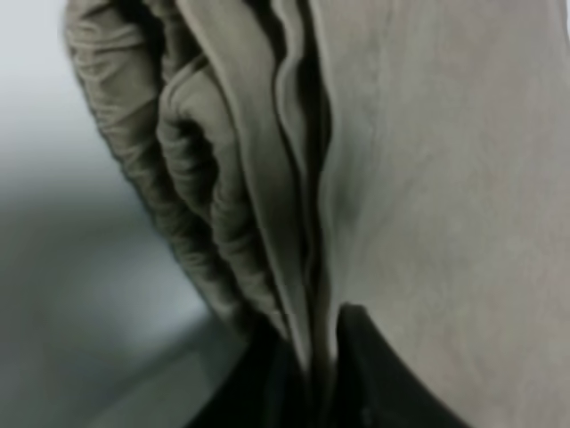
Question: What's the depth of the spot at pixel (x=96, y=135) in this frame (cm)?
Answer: 9 cm

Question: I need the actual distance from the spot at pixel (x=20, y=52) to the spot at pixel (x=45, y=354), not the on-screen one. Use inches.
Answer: 2 in

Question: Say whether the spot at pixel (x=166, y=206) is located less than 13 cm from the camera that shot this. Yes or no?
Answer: yes

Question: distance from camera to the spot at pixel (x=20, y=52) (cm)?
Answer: 9 cm

